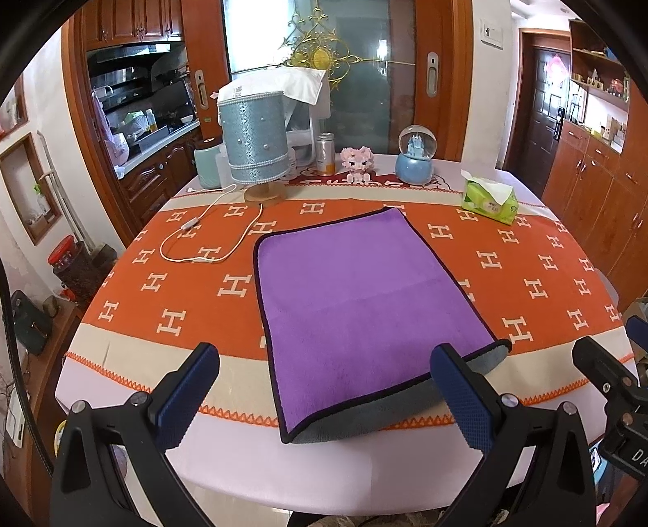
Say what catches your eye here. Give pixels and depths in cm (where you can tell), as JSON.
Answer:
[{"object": "snow globe", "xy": [415, 156], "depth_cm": 56.4}, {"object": "white cord", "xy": [191, 223]}, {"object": "purple towel", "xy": [363, 299], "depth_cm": 33.9}, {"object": "orange patterned tablecloth", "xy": [160, 290], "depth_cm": 37.2}, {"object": "blue lamp", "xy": [253, 138], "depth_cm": 42.4}, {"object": "pink toy", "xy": [356, 160], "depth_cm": 58.5}]

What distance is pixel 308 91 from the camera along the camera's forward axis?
1.731 feet

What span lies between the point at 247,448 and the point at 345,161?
610 mm

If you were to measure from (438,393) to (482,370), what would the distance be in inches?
2.54

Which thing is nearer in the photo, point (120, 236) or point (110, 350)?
point (110, 350)

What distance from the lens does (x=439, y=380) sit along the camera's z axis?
0.098 meters

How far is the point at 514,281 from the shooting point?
0.350 m

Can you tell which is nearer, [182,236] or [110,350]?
[110,350]

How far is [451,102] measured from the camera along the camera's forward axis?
0.626 metres

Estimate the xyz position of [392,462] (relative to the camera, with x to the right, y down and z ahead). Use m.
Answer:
(0.070, 0.200, 0.189)

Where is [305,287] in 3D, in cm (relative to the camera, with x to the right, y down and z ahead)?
(-2.7, 3.4, 35.9)

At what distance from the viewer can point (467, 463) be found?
17.2 cm

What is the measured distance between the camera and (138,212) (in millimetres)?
1215

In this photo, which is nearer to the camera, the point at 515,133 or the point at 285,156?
the point at 285,156

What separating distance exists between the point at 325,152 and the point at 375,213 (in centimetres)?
24.9

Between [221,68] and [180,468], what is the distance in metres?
0.996

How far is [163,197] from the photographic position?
1455mm

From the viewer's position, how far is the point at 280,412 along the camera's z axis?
0.233 metres
